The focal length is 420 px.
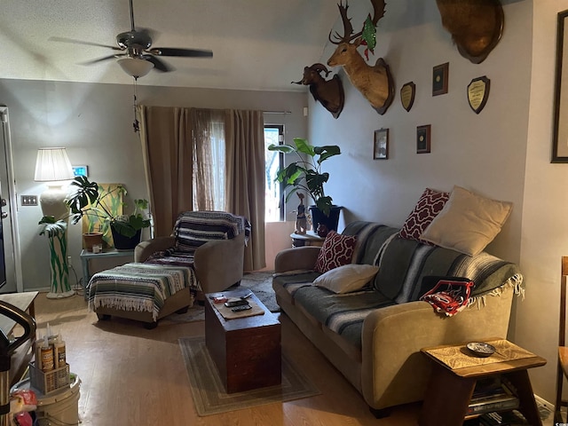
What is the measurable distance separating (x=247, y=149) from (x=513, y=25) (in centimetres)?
316

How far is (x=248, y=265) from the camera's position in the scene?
5156 mm

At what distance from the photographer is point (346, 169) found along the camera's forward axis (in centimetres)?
439

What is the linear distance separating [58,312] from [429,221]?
332 centimetres

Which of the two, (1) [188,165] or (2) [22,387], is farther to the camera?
(1) [188,165]

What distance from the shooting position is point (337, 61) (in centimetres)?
334

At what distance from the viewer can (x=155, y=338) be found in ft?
10.8

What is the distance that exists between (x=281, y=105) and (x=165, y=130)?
4.70 ft

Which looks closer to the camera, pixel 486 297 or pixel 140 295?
pixel 486 297

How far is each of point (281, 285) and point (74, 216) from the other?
99.5 inches

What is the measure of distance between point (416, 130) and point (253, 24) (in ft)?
6.35

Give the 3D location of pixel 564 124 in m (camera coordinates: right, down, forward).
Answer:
(1.42, -0.45, 2.14)

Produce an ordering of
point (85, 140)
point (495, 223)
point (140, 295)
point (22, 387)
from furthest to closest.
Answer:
point (85, 140) > point (140, 295) > point (495, 223) > point (22, 387)

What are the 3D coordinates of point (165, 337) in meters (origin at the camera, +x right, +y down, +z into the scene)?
(-0.92, 0.97, 3.30)

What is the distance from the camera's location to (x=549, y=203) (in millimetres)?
2242

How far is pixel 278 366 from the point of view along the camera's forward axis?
258 cm

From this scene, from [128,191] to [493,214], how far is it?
3.74m

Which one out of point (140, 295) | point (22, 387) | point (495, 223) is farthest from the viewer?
point (140, 295)

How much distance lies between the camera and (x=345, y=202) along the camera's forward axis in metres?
4.45

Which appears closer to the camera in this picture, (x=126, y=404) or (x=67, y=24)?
(x=126, y=404)

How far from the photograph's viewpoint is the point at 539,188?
228 centimetres

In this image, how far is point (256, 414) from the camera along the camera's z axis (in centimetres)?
229

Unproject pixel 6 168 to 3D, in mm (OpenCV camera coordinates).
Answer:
(-2801, -453, 4289)
